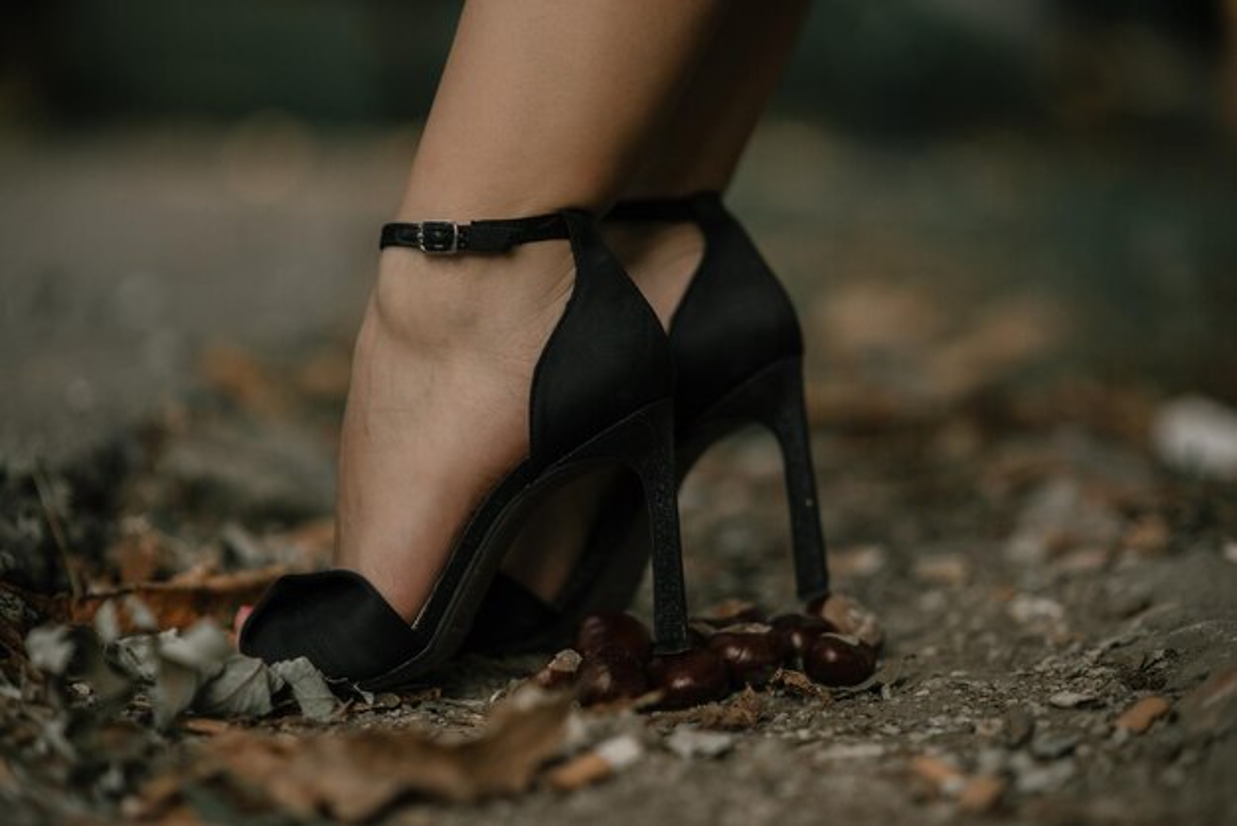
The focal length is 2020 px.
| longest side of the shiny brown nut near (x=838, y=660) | 3.1 centimetres |
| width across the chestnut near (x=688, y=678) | 3.3 centimetres |
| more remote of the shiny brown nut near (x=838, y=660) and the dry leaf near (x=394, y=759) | The shiny brown nut |
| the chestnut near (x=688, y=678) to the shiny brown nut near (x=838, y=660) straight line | 7.3 centimetres |
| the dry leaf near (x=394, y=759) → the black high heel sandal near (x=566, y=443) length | 20.0 centimetres |
